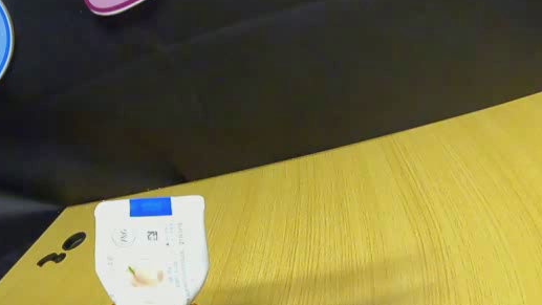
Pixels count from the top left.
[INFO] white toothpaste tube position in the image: Not in frame.
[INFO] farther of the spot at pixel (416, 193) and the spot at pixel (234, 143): The spot at pixel (234, 143).
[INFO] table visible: Yes.
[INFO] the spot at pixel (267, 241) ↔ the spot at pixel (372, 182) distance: 15.3cm.
